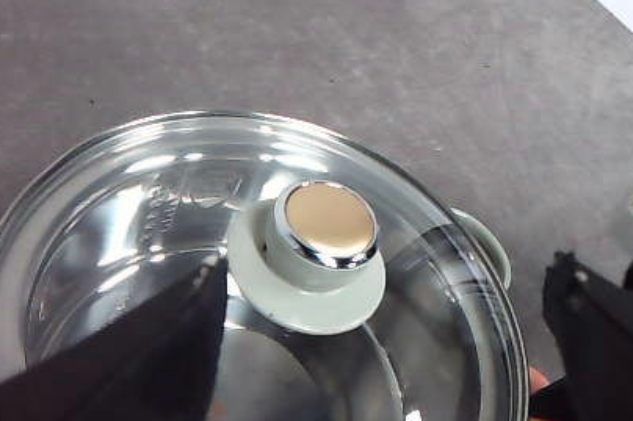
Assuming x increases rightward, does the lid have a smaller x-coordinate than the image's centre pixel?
Yes.

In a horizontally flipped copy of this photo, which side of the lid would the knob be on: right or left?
Left.

